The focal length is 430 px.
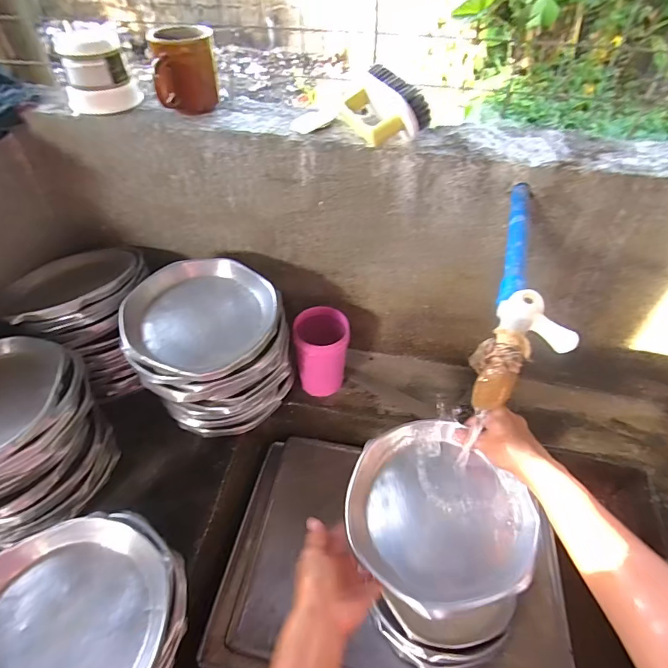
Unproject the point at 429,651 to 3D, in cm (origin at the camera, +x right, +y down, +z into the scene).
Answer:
(11.5, 38.3, 51.7)

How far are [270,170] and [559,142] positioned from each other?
14.36 inches

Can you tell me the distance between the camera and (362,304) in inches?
28.22

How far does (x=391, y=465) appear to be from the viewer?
0.53 metres

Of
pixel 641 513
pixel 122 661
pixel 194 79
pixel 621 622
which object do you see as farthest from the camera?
pixel 641 513

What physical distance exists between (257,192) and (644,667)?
0.62 meters

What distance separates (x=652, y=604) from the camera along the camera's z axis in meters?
0.32

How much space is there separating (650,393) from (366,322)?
0.49 meters

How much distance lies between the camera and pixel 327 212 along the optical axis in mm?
611

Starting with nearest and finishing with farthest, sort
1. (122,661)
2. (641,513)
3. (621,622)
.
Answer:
1. (621,622)
2. (122,661)
3. (641,513)

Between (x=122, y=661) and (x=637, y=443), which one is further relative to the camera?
(x=637, y=443)

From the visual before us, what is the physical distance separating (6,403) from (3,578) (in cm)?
19.3

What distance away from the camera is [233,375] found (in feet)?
1.83

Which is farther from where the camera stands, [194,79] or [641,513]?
[641,513]

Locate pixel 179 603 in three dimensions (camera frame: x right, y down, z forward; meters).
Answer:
(-0.163, 0.282, 0.450)

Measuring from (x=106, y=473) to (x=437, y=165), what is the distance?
24.69 inches

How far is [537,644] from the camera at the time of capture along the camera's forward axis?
0.57 metres

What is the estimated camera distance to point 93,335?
61.7 centimetres

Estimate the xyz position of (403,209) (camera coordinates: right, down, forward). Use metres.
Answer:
(0.094, -0.168, 0.580)

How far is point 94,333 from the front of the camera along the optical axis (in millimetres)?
617

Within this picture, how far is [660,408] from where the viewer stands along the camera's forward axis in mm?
723

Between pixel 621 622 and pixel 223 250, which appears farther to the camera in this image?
pixel 223 250

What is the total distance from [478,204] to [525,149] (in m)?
0.08
